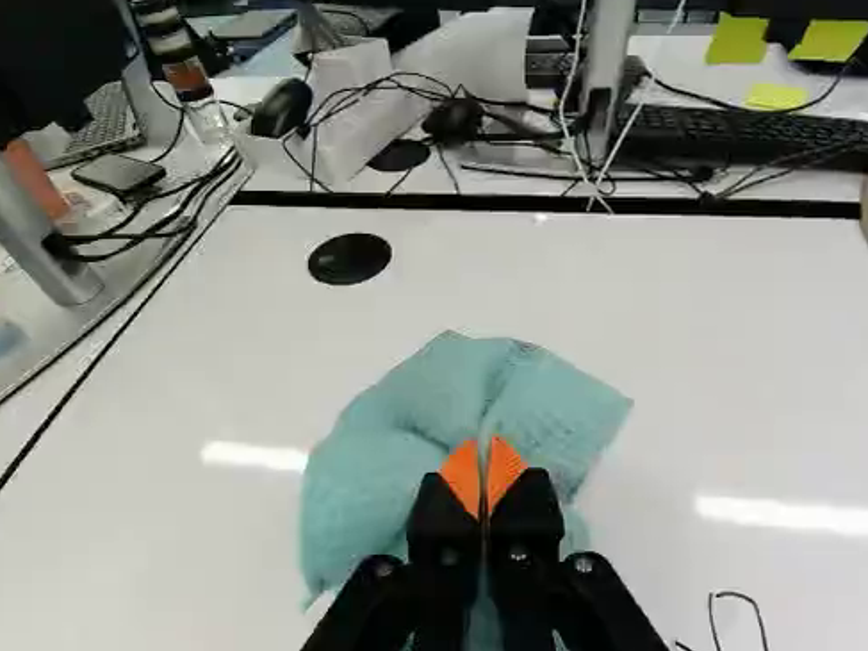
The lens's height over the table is 11 inches.
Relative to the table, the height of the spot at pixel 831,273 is 0 inches.
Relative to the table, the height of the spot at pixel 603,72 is 4 inches.
